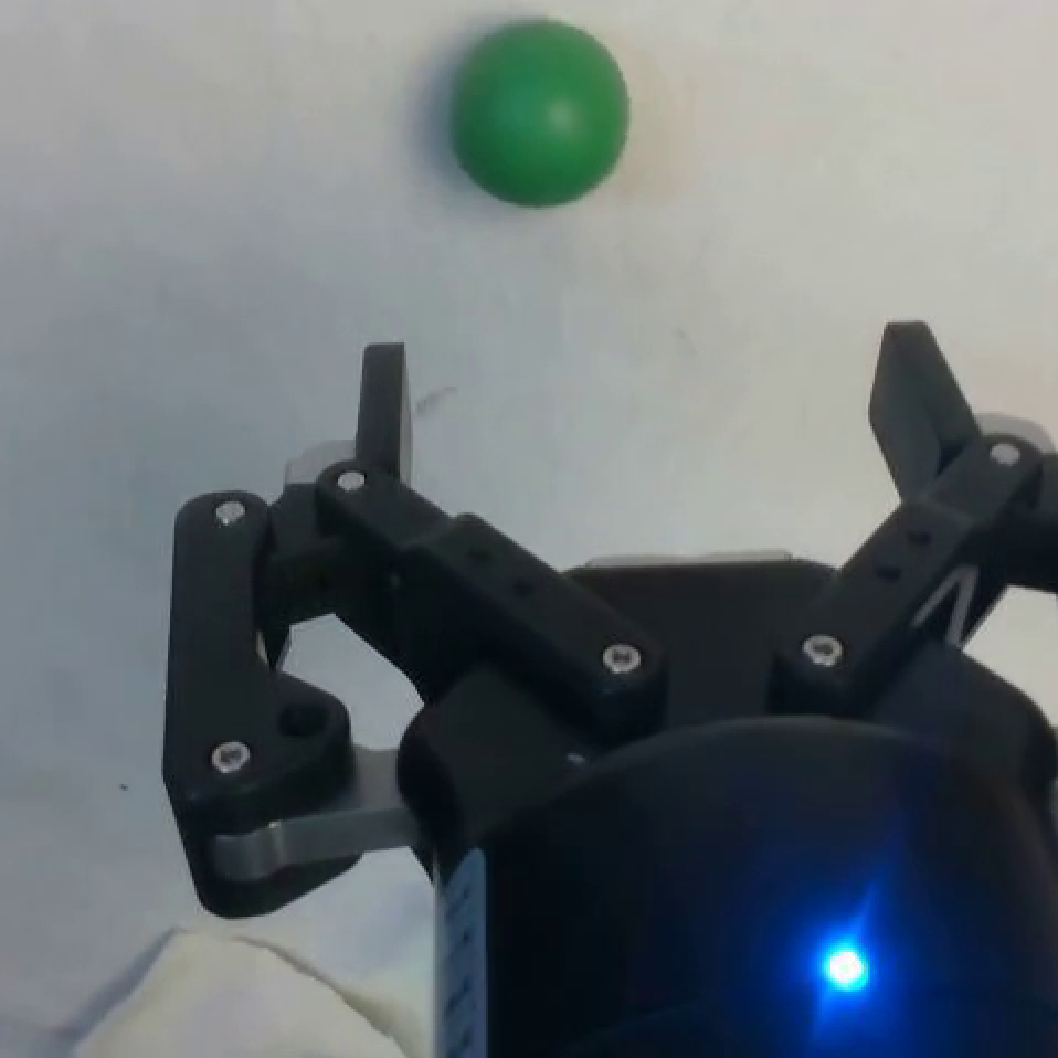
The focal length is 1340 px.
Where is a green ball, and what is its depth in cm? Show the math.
Pixel: (537, 91)
Edges: (451, 113), (628, 113)
Apparent size = 628 − 451 = 177 px
True size ≈ 4.2 cm
Distance = focal length × true size / apparent size = 1340 × 4.2 / 177 = 31.8 cm
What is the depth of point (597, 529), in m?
0.44
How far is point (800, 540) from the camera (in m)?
0.44
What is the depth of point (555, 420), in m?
0.41
